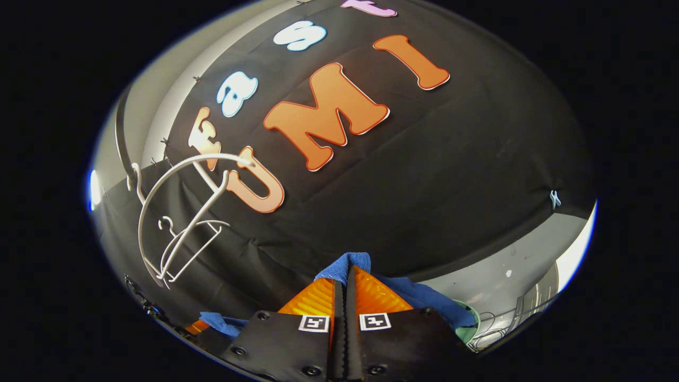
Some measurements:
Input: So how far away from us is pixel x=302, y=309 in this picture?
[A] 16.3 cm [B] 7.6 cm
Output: B
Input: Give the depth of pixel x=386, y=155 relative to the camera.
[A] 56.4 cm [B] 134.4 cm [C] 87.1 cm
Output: A
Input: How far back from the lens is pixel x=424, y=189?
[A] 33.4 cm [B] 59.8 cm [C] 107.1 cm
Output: B
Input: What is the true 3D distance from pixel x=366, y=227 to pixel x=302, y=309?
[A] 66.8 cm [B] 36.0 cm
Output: A
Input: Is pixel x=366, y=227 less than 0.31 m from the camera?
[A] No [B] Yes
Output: A
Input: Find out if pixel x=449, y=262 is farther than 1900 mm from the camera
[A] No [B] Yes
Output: A
